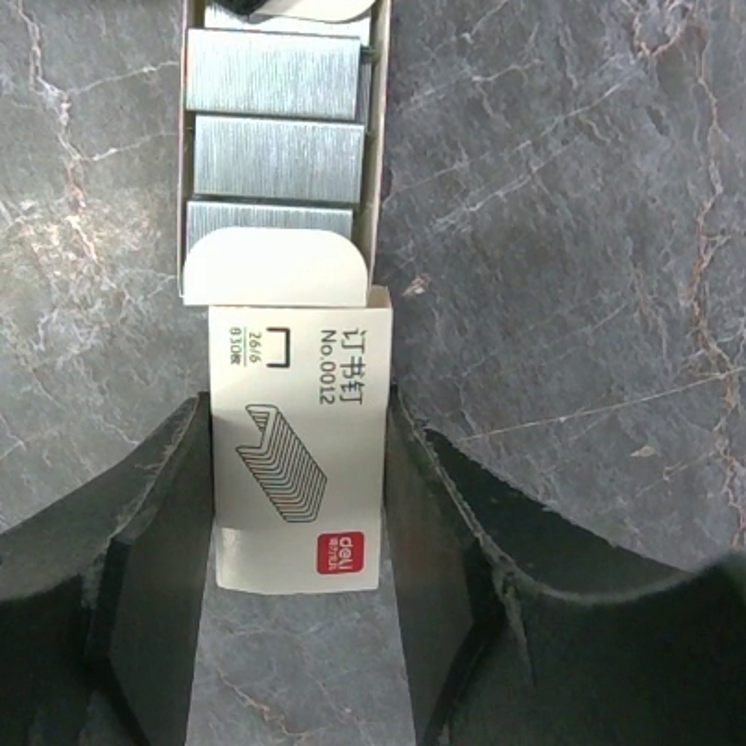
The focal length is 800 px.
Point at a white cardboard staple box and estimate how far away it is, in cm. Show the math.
Location: (279, 281)
Opposite edges: (213, 411), (385, 411)
Size in the image = 385 − 213 = 172 px
True size ≈ 2.9 cm
Distance from the camera = focal length × true size / size in the image = 800 × 2.9 / 172 = 13.5 cm
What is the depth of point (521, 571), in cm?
6.8
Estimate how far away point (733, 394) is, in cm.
15.4
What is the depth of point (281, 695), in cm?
17.4
